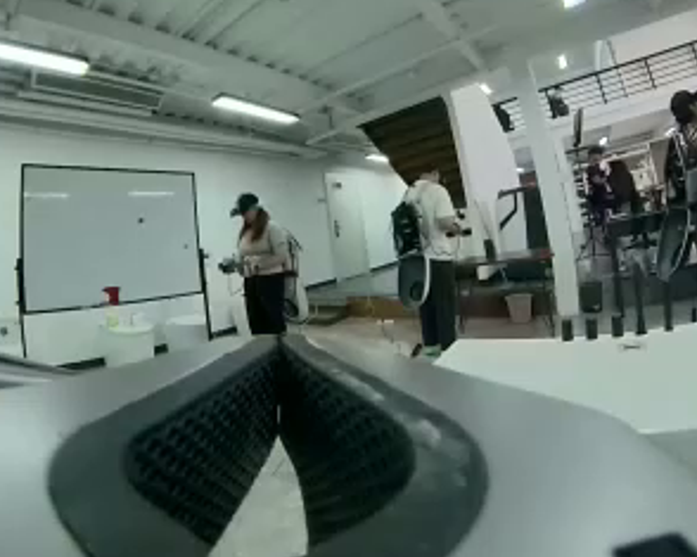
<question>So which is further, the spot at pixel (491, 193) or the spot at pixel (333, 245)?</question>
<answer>the spot at pixel (333, 245)</answer>
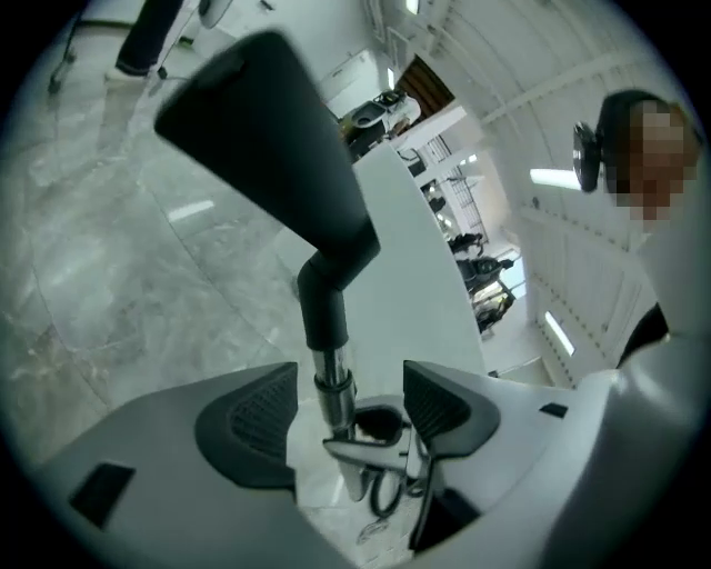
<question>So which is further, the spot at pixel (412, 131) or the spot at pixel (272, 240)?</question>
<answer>the spot at pixel (412, 131)</answer>
